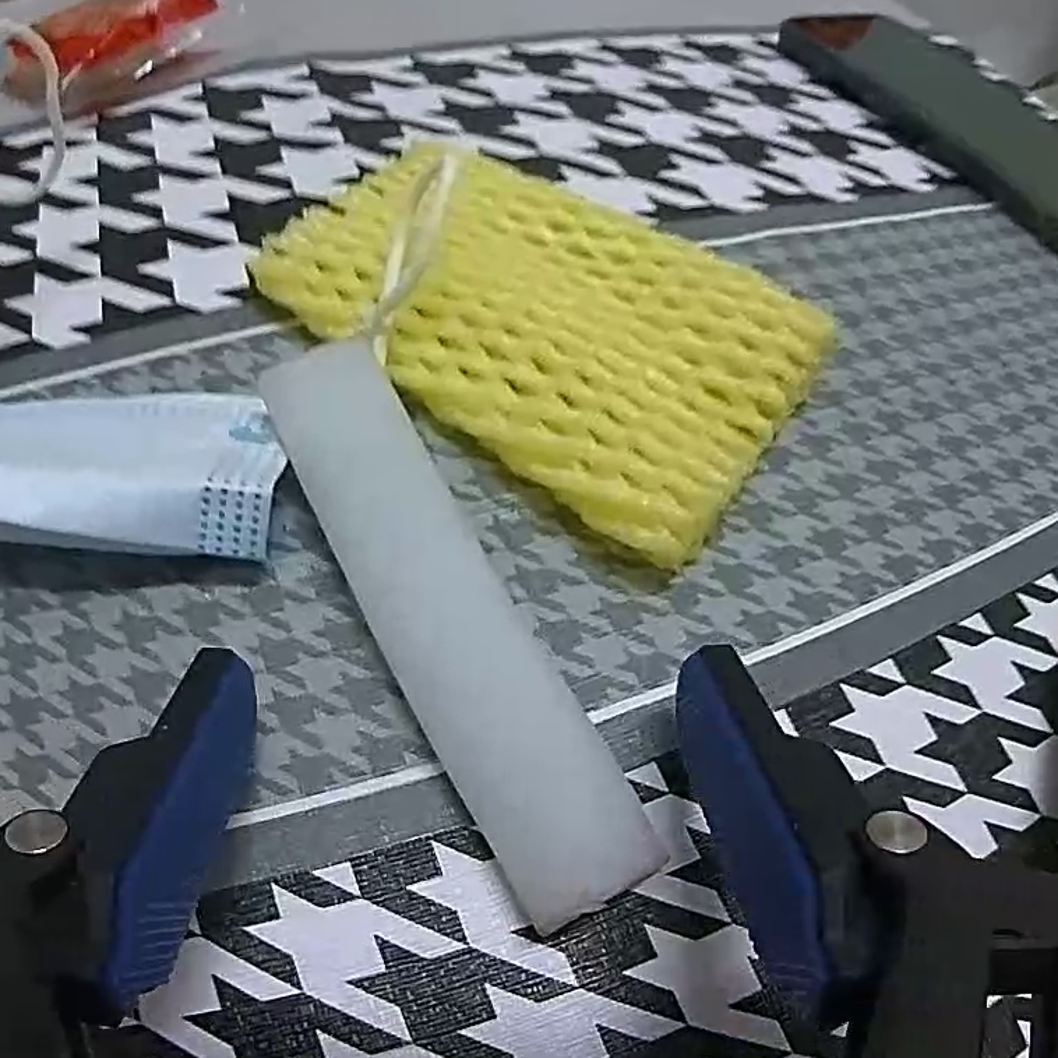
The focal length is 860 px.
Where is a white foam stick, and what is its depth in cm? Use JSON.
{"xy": [514, 743], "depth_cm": 11.8}
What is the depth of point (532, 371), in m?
0.16
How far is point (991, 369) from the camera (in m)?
0.19
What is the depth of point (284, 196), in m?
0.22
